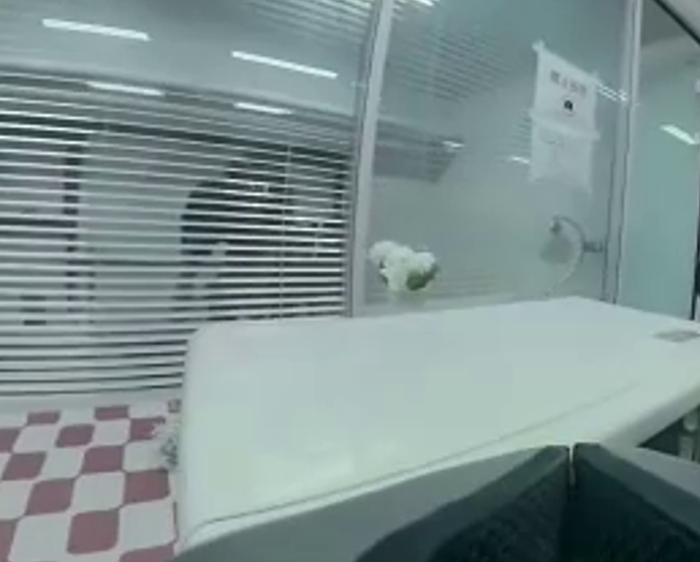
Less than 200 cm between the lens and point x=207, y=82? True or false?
true
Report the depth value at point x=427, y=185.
103.8 cm
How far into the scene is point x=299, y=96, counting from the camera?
91.4 cm
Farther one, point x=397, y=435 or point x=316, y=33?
point x=316, y=33
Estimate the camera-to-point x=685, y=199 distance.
153.6 cm
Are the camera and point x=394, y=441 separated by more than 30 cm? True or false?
false
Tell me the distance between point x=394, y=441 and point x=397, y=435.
0.5 cm
